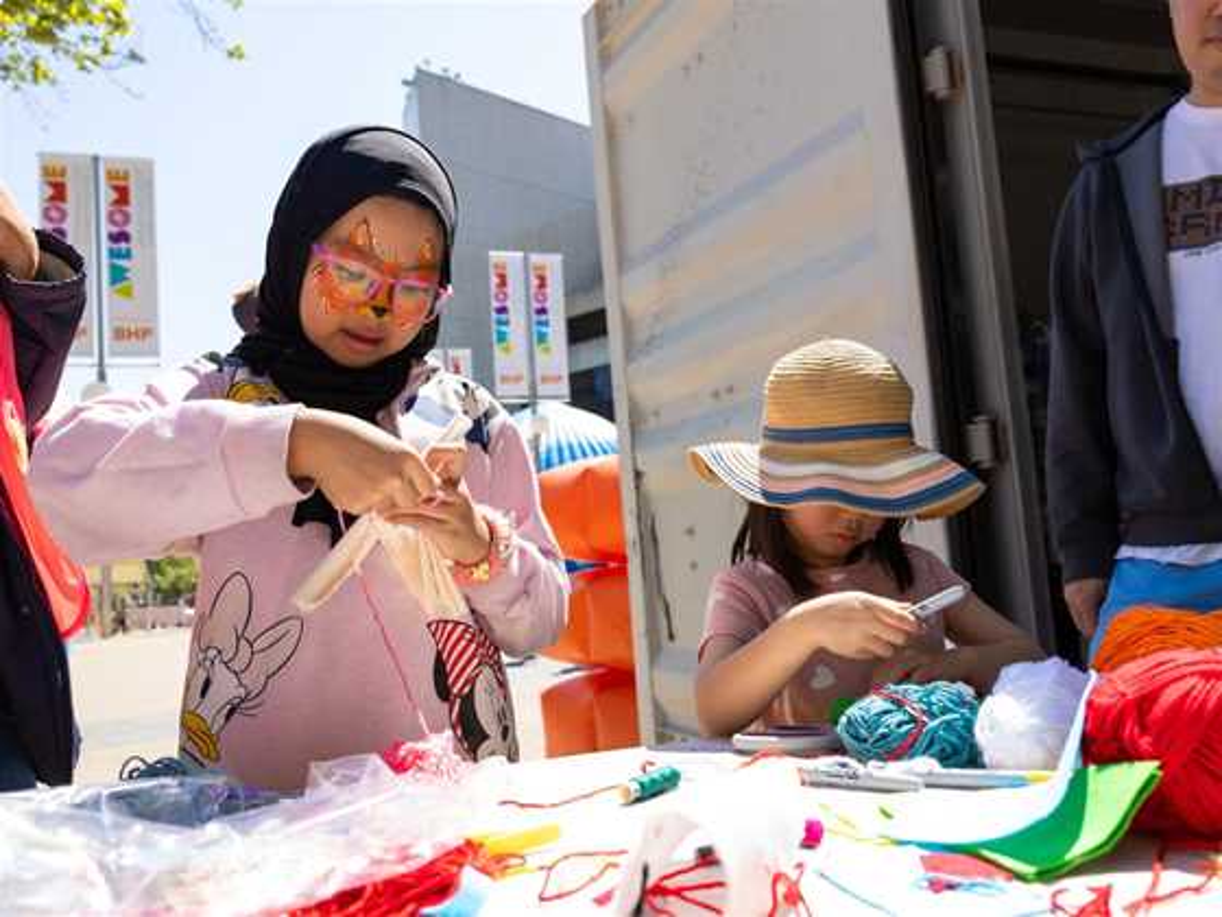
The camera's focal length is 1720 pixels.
depth reading for the yarn ball located at <913, 723> (centimetres): 165
the green paper located at <1076, 822> distance from lens (centimetres): 131
Euclidean the white yarn ball located at <1028, 715>–the yarn ball located at <913, 723> (centimetres): 11
